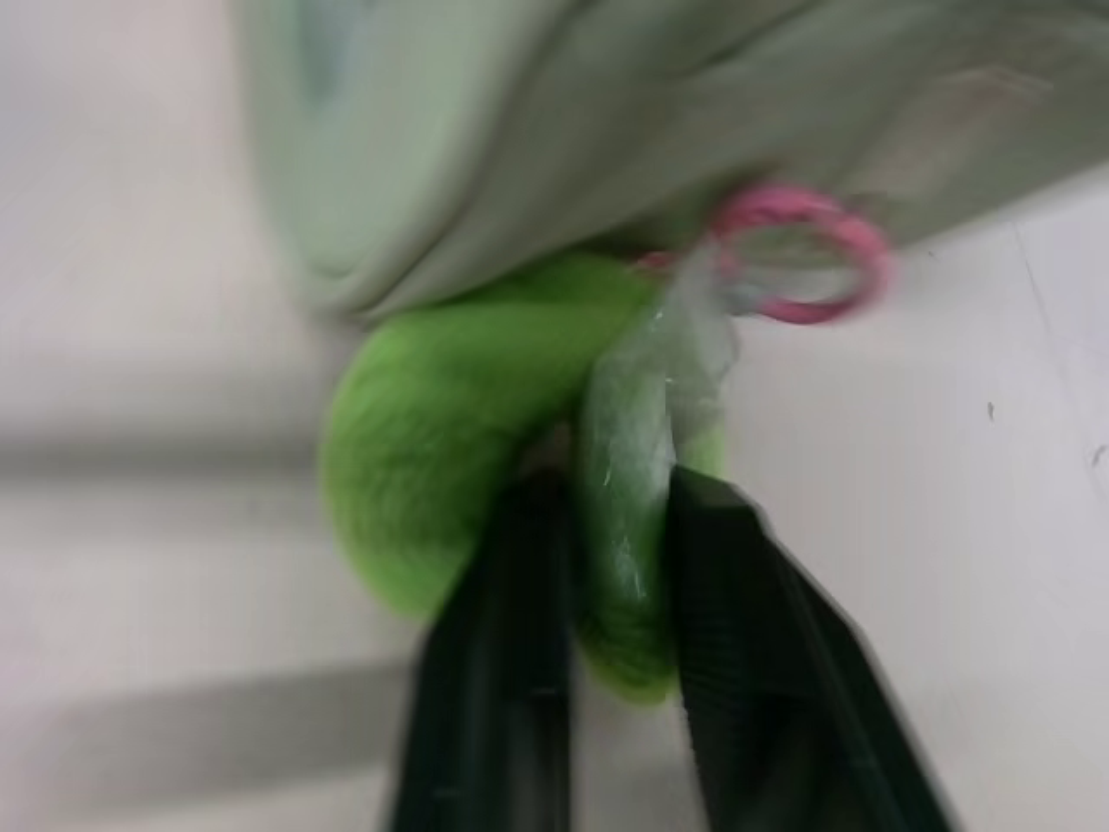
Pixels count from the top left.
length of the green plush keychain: 0.047 metres.
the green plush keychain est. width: 0.024 metres.
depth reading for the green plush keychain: 0.084 metres.
